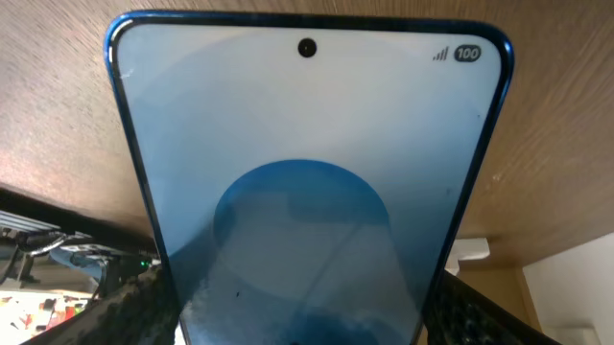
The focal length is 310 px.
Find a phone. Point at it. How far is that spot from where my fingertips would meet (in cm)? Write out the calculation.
Where the fingertips would meet: at (304, 283), depth ≈ 9.5 cm
Phone: at (310, 120), depth ≈ 6.4 cm
Forward = object depth - fingertip depth = 6.4 - 9.5 = -3.1 cm
Right of the fingertips ≈ 0.2 cm
Down from the fingertips ≈ -4.4 cm
Distance = sqrt(forward^2 + right^2 + down^2) = sqrt((-3.1)^2 + 0.2^2 + (-4.4)^2) = 5.4 cm
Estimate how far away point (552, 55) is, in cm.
16.1
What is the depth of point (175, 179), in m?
0.071
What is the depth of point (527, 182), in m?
0.310
